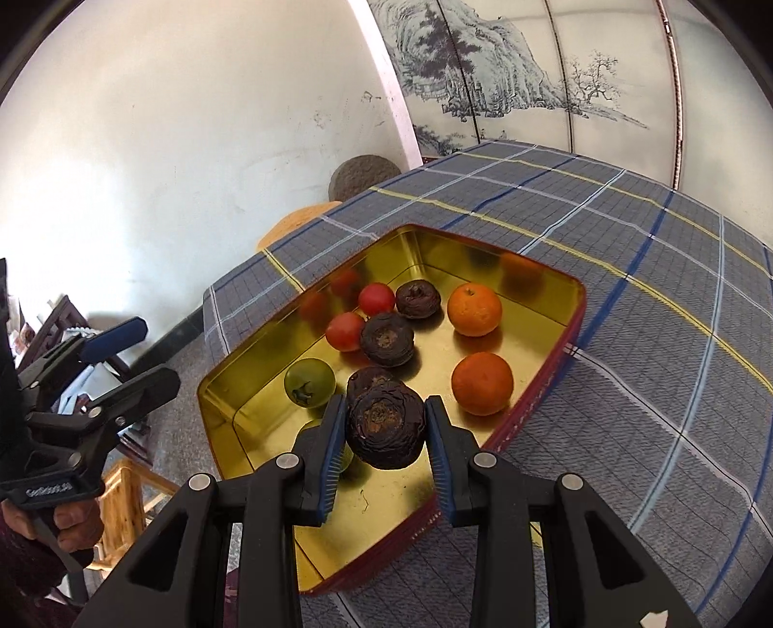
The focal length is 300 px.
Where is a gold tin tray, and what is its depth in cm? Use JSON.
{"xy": [382, 511], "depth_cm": 15.0}
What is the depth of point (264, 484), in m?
0.065
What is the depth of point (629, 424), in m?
0.132
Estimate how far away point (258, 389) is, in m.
0.238
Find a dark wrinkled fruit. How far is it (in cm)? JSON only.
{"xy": [385, 423], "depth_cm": 10.5}
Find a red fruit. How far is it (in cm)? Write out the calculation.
Pixel: (344, 328)
Edge pixels: (340, 351), (348, 312)
Span in pixels = √((348 − 340)² + (351 − 312)²) = 40 px
Actual span ≈ 3.1 cm
Depth = focal length × actual span / span in pixels = 300 × 3.1 / 40 = 23.2 cm
